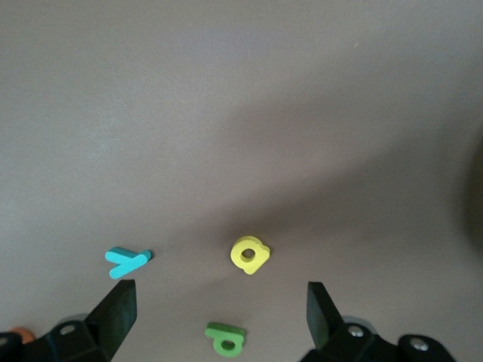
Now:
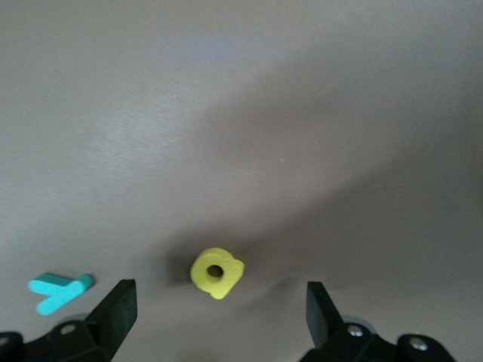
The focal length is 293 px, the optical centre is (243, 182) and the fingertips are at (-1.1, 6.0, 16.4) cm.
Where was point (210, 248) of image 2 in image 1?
[245, 235]
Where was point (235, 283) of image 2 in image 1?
[263, 262]
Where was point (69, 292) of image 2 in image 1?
[134, 262]
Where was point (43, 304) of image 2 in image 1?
[114, 270]
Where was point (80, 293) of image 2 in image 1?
[143, 264]
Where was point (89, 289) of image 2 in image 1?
[149, 261]
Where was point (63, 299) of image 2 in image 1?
[130, 267]
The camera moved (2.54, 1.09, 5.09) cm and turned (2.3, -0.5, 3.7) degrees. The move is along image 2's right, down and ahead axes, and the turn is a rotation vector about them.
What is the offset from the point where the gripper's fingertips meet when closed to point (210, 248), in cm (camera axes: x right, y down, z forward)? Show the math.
Match in image 1: (245, 235)
Lens distortion: small
With the camera's turn undone = (245, 235) rotated by (-2.3, 0.5, -3.7) degrees = (251, 247)
Shift in x = 251 − 210 = 41 px
Pixels from centre = 251 − 243 = 8 px
Depth = (focal length × move right − pixels from centre × move ahead) ÷ shift = (293 × 2.54 − 8 × 5.09) ÷ 41 = (744.22 − 40.72) ÷ 41 = 703.5 ÷ 41 = 17.2 cm
Right of the camera = (x − centre x) × depth ÷ focal length = (210 − 243) × 17.2 ÷ 293 = -1.9 cm
Down from the camera = (y − centre y) × depth ÷ focal length = (248 − 182) × 17.2 ÷ 293 = 3.9 cm
From the fingertips = (right, down, depth) − fingertips = (-1.9, 3.9, 17.2) − (-1.1, 6.0, 16.4) = (-0.8, -2.1, 0.8) cm
Between the fingers? no
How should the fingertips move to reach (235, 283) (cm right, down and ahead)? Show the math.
Match in image 1: (263, 262)
Lens distortion: small
With the camera's turn undone = (263, 262) rotated by (-2.3, 0.5, -3.7) degrees = (271, 273)
Shift in x = 271 − 235 = 36 px
Pixels from centre = 271 − 243 = 28 px
Depth = (focal length × move right − pixels from centre × move ahead) ÷ shift = (293 × 2.54 − 28 × 5.09) ÷ 36 = (744.22 − 142.52) ÷ 36 = 601.7 ÷ 36 = 16.7 cm
Right of the camera = (x − centre x) × depth ÷ focal length = (235 − 243) × 16.7 ÷ 293 = -0.5 cm
Down from the camera = (y − centre y) × depth ÷ focal length = (283 − 182) × 16.7 ÷ 293 = 5.8 cm
From the fingertips = (right, down, depth) − fingertips = (-0.5, 5.8, 16.7) − (-1.1, 6.0, 16.4) = (0.6, -0.2, 0.3) cm
Between the fingers? yes
